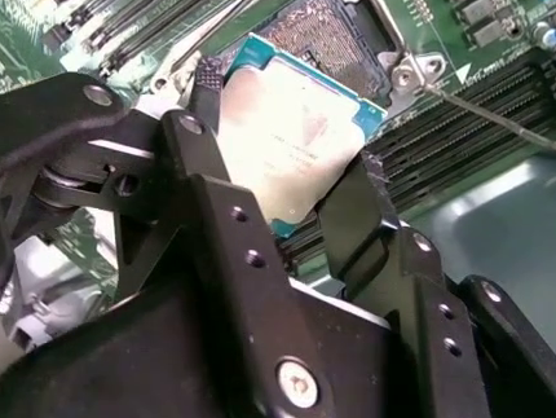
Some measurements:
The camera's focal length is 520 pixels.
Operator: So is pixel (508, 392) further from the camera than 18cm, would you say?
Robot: no
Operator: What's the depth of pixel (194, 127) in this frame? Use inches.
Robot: 4.3in
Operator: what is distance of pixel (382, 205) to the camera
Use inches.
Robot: 5.2in
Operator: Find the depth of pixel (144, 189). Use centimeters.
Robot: 10.3cm
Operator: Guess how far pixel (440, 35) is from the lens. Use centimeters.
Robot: 19.9cm
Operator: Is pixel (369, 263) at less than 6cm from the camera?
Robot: no
